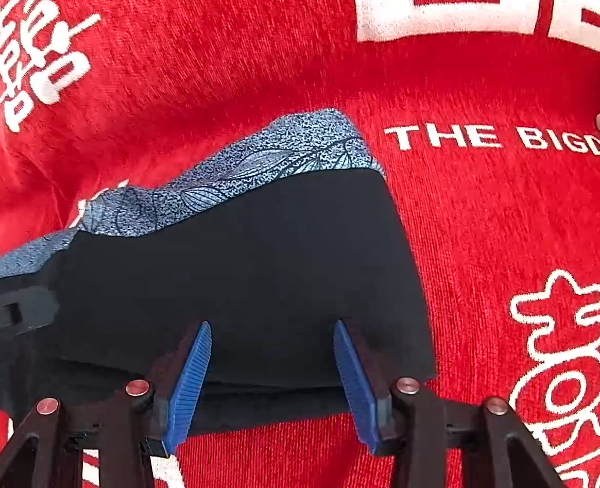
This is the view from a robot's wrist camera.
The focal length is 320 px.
Along the camera's viewing axis, the spot at 211,6 is 15 cm out.
The spot at 189,30 is at a depth of 16 cm.
The estimated depth of the spot at 494,332 from the camera is 13 cm.
